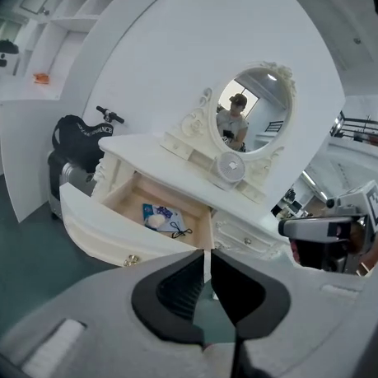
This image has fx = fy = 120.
Of pixel 106,154 and pixel 189,108, the shallower in depth is pixel 106,154.
Measured in 3D, the distance from the drawer near 128,201 to pixel 136,181 is 8.5 centimeters.
Seen from the camera, pixel 269,195 lies at a depth of 86.1 centimeters.
A straight line from pixel 189,108 to pixel 131,88 would be 40.6 centimeters long.
The distance from the camera to pixel 325,161 exceeds that to pixel 131,88 by 156.9 centimeters.
When pixel 116,145 and pixel 136,181 are compared by camera distance, the farther is pixel 136,181.
The scene depth at the drawer near 128,201 is 42.2 centimeters.
A string stretched from pixel 116,145 to pixel 106,154 would measure 4.8 centimeters.
